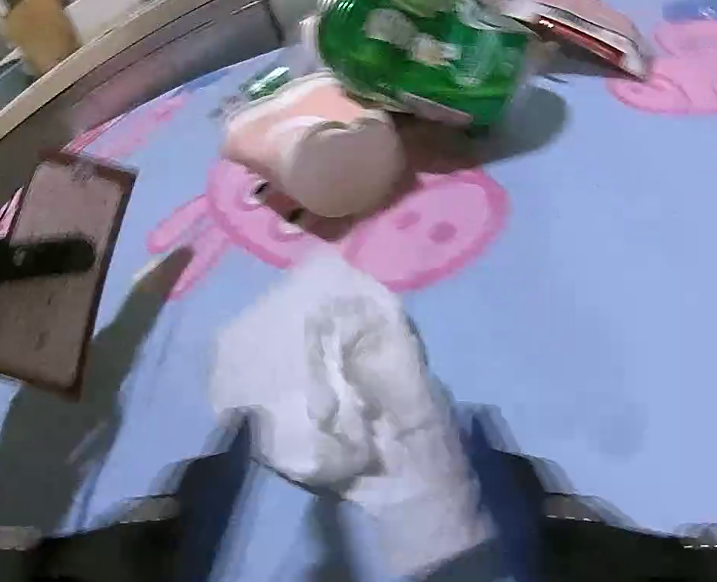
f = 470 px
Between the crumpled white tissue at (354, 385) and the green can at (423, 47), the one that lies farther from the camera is the green can.
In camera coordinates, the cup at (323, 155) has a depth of 19.0cm.
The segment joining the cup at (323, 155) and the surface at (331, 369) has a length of 9.3cm.
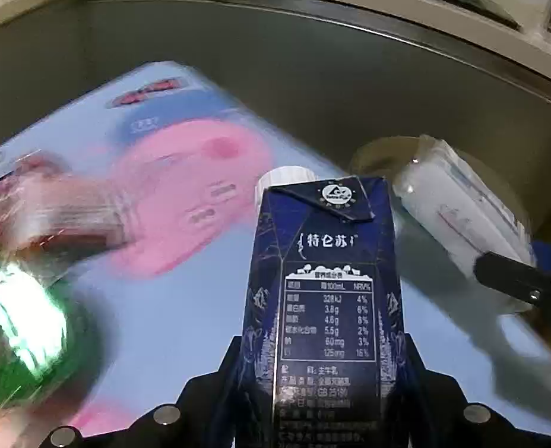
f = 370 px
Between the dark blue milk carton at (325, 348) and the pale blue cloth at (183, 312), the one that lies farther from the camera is the pale blue cloth.
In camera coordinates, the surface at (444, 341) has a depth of 22.3cm.
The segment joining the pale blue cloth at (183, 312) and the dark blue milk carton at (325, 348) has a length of 15.1cm.
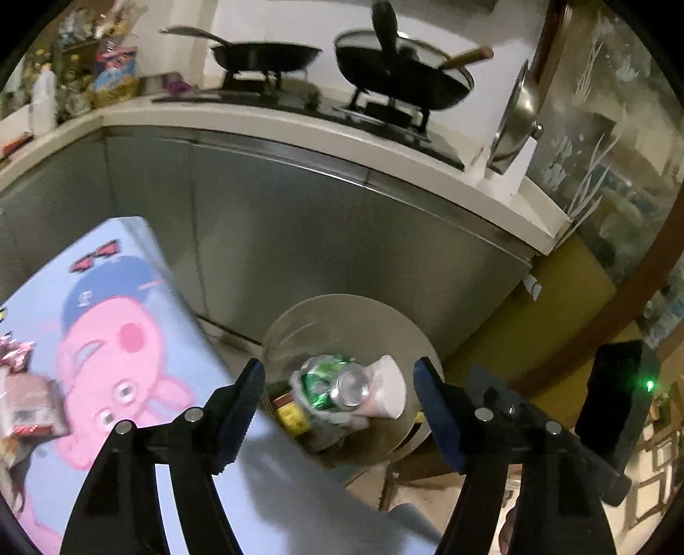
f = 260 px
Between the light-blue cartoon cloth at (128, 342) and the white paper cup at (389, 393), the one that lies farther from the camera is the white paper cup.
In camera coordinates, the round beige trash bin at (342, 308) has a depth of 34.8cm.
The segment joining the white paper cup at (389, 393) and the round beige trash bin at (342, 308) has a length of 13.1cm.
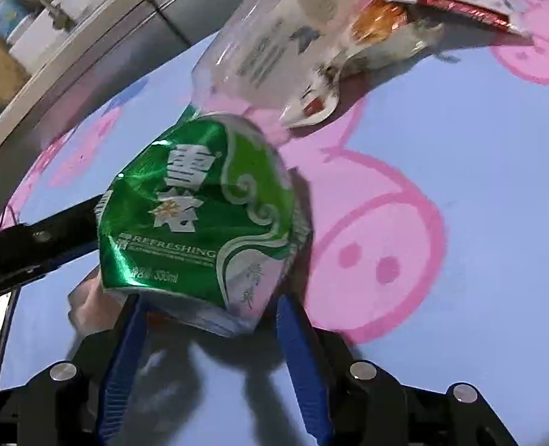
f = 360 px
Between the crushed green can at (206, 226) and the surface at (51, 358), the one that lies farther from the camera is the surface at (51, 358).
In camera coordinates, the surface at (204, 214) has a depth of 12.9cm.
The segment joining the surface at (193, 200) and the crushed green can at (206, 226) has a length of 1.1cm.
